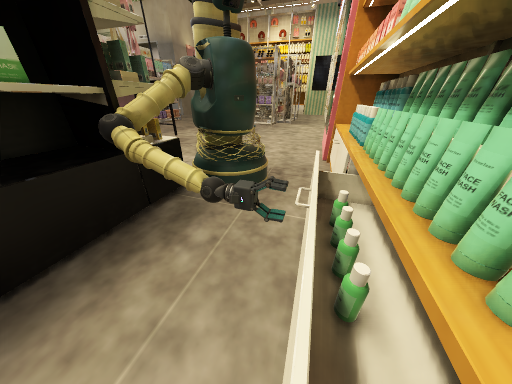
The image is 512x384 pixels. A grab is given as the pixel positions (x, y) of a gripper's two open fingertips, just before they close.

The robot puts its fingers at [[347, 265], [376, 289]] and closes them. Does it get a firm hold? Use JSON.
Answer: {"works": true}

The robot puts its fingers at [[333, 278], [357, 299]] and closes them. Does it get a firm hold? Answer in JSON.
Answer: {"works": false, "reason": "misses"}

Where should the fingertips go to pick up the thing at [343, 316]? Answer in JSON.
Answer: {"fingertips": [[345, 272], [371, 287]]}

